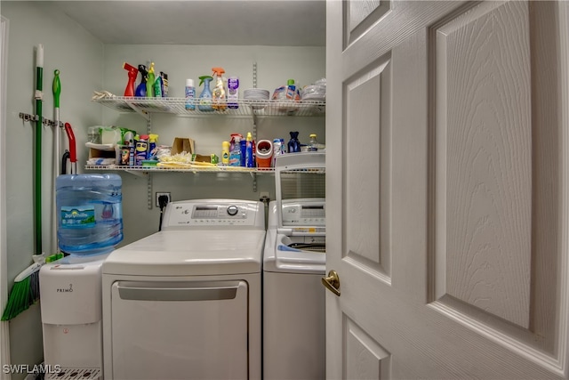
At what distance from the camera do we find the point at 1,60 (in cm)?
135

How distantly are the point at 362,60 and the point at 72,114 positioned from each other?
2.16 meters

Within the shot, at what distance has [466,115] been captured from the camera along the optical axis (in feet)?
1.43

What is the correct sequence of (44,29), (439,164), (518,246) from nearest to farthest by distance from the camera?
1. (518,246)
2. (439,164)
3. (44,29)

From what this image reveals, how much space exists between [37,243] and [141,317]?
3.28ft

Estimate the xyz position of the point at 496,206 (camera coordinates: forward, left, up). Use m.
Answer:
(0.40, -0.33, -0.03)

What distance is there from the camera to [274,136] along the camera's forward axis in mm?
2221

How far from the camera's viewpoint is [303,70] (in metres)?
2.21

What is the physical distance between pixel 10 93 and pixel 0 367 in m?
1.52

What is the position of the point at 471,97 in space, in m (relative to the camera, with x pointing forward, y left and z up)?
(0.43, -0.32, 0.16)

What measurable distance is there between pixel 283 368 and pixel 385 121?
1.15 metres

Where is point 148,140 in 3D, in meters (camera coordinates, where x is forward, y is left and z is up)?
(2.00, 1.09, 0.40)

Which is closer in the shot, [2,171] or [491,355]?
[491,355]

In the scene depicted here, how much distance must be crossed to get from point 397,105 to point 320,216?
1262mm

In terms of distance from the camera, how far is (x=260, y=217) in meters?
1.88

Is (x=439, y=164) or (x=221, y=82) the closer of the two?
(x=439, y=164)

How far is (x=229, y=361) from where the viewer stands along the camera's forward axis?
1.15 meters

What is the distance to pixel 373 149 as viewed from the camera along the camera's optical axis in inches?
25.7

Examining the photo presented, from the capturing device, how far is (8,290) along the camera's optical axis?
1415 mm

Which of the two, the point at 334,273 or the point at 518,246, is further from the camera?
the point at 334,273

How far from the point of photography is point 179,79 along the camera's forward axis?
218 centimetres

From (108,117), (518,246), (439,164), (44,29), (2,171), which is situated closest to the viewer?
(518,246)

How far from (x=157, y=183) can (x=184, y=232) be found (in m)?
0.73
